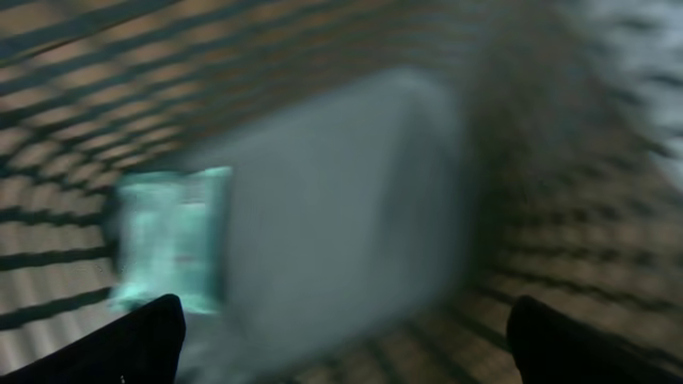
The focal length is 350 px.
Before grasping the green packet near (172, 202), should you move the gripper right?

No.

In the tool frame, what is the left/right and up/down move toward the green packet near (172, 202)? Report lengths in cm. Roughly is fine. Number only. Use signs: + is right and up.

(-15, -7)

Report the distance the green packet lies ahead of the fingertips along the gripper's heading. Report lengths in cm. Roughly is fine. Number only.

20

